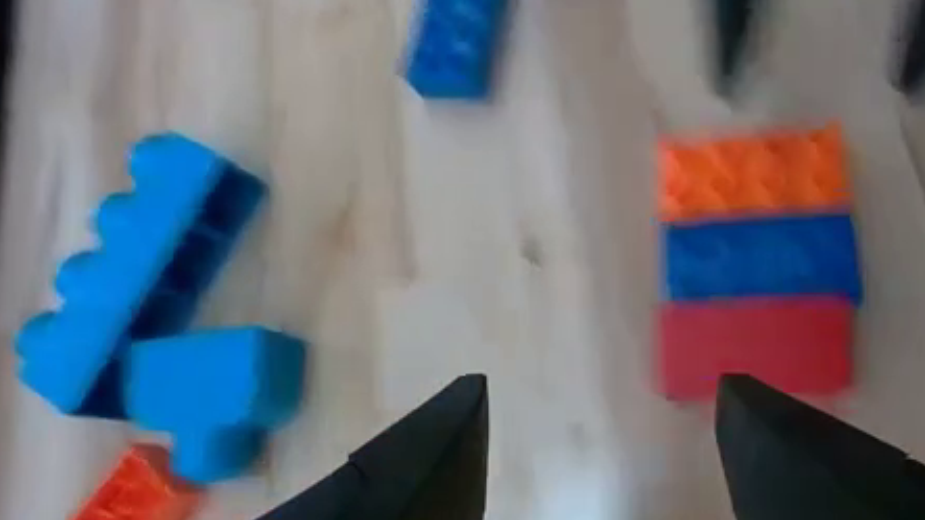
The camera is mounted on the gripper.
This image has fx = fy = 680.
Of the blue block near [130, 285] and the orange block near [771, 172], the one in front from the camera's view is the orange block.
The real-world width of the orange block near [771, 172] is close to 2.9 cm.
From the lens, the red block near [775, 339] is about 21.4 cm away.
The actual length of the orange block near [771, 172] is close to 6.3 cm.
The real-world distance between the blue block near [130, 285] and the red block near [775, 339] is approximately 26.3 cm.
